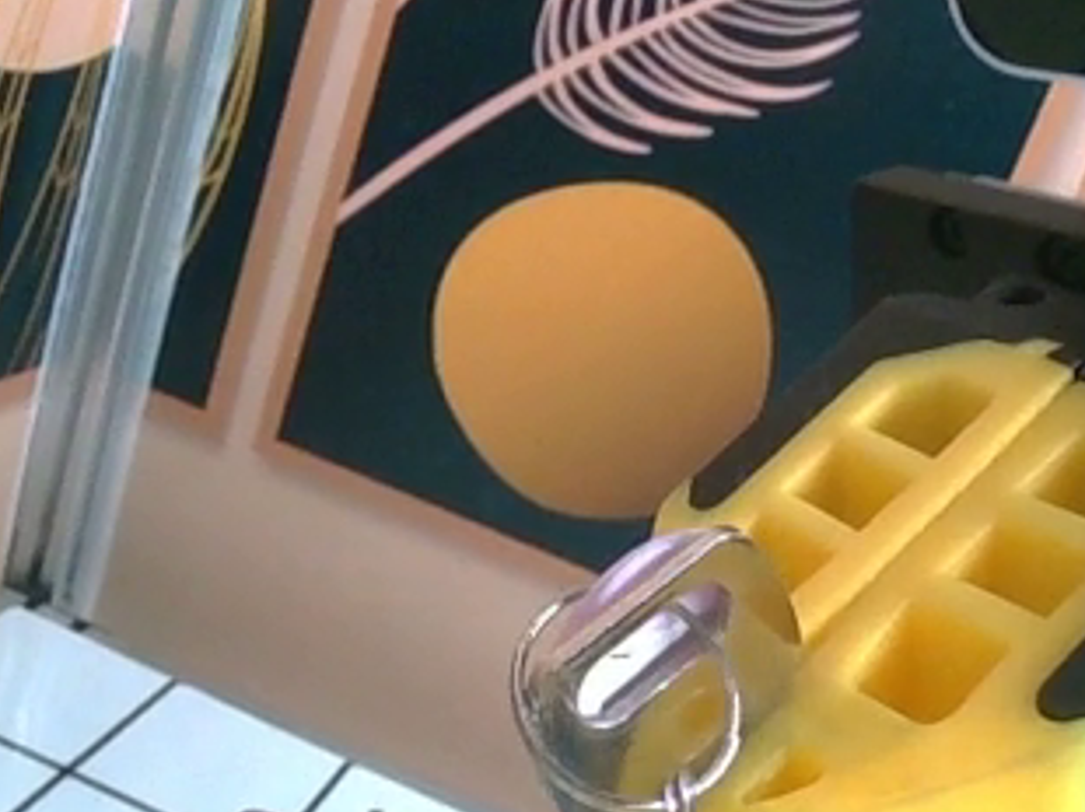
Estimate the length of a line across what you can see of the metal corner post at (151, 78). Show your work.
Real span ≈ 5.4 cm
Opposite edges: (110, 68), (222, 96)
Span in the image = √((222 − 110)² + (96 − 68)²) = 115 px
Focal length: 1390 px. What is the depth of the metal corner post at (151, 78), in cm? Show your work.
Distance from the camera = focal length × real span ÷ span in the image = 1390 × 5.4 ÷ 115 = 65.3 cm
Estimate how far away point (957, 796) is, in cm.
10.6
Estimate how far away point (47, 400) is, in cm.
73.9
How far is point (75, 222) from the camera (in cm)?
70.5
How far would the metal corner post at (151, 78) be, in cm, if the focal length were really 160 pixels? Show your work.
Distance from the camera = focal length × real span ÷ span in the image = 160 × 5.4 ÷ 115 = 7.5 cm
